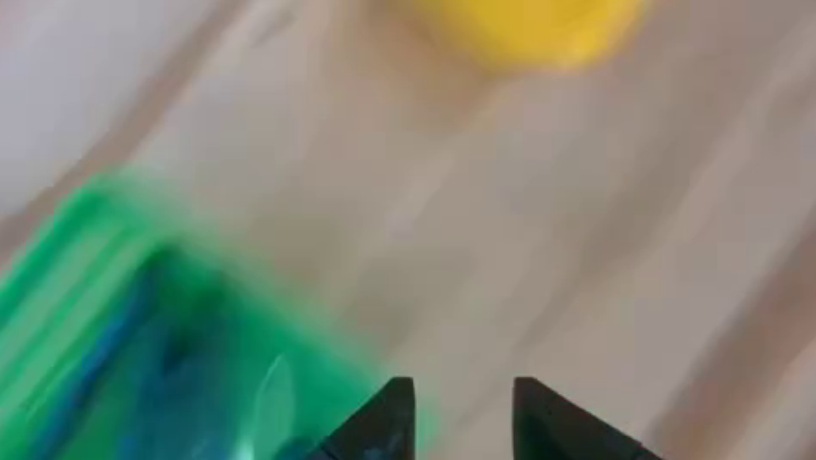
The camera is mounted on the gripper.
Does the yellow bin seen at (488, 21) lie closer than 6.7 centimetres to the tips of the claw? (Y/N)
=> N
